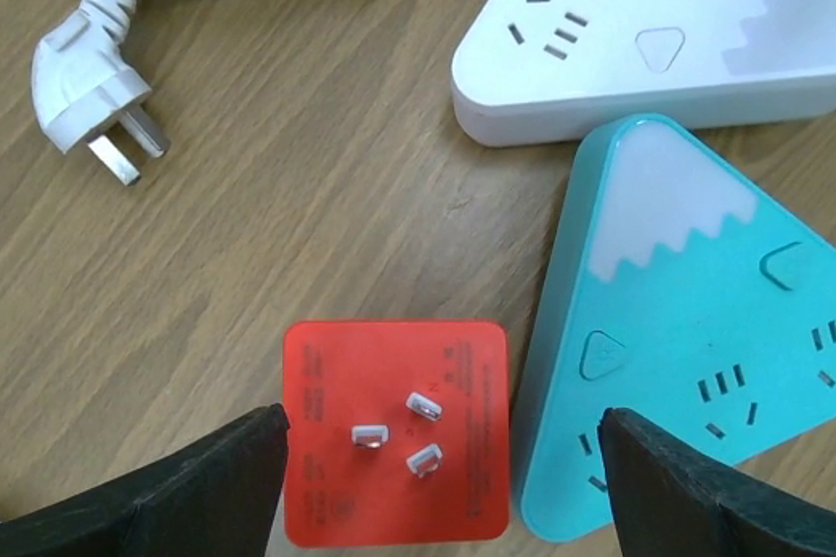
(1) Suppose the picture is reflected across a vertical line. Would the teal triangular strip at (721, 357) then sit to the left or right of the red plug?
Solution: left
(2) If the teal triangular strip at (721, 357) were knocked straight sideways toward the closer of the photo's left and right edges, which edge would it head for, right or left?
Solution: right
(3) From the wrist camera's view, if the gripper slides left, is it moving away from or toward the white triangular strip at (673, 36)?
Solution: away from
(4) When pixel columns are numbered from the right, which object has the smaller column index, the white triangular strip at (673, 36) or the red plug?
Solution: the white triangular strip
